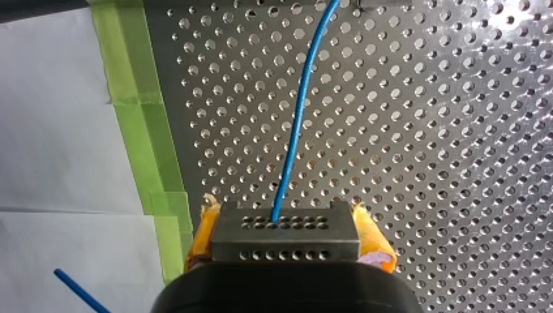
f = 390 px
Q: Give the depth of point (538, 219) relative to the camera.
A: 373mm
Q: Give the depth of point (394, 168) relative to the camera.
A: 371mm
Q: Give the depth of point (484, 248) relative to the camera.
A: 392mm
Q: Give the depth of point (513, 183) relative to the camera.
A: 363mm
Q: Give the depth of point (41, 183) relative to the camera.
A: 426mm
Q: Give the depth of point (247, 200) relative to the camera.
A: 400mm
